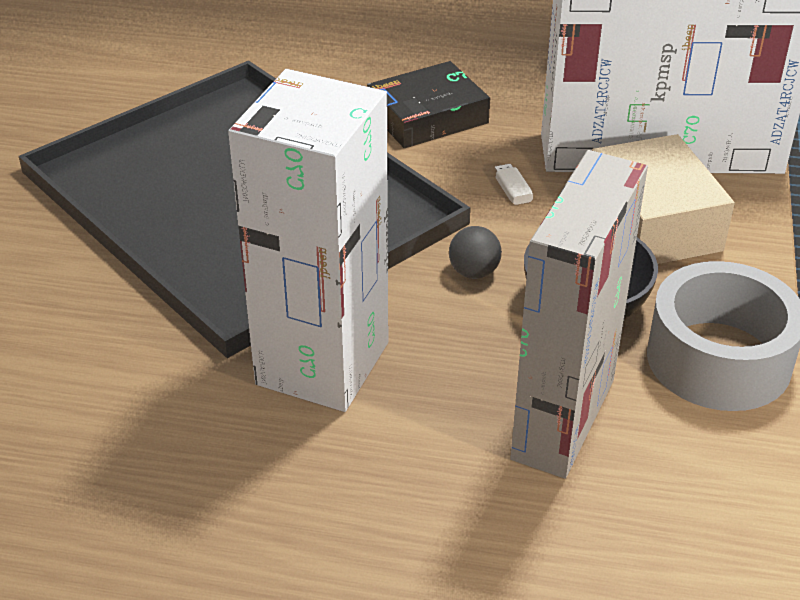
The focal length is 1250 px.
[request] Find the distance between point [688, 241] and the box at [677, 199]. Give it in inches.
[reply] 1.4
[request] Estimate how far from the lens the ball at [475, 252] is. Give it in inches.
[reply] 36.2
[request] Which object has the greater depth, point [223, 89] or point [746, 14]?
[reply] point [223, 89]
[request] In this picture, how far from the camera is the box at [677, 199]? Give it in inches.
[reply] 37.1
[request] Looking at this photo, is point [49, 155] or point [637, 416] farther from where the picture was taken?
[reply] point [49, 155]
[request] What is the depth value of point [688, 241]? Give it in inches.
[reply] 37.6
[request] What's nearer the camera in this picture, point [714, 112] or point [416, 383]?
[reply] point [416, 383]
